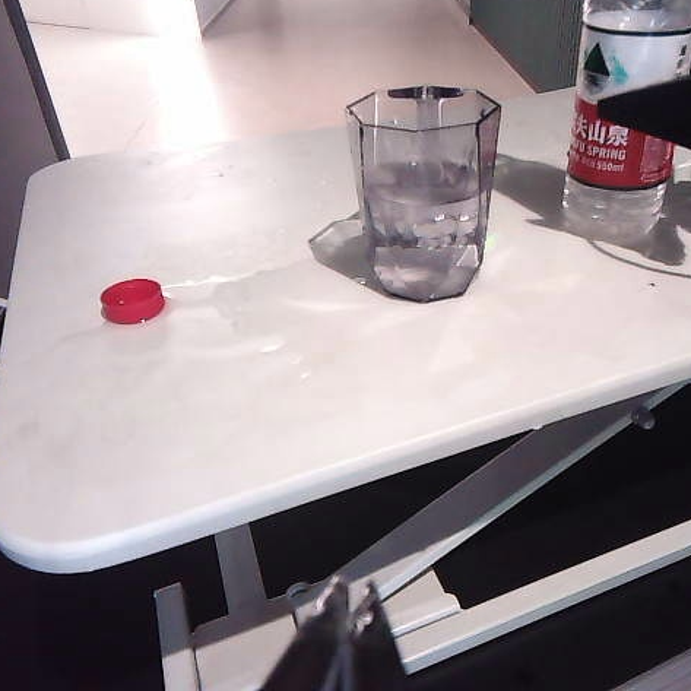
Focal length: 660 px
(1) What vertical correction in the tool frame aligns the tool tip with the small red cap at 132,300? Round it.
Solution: down by 8 cm
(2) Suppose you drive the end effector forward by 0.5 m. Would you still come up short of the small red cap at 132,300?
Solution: no
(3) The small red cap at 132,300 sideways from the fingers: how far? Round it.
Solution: left by 16 cm
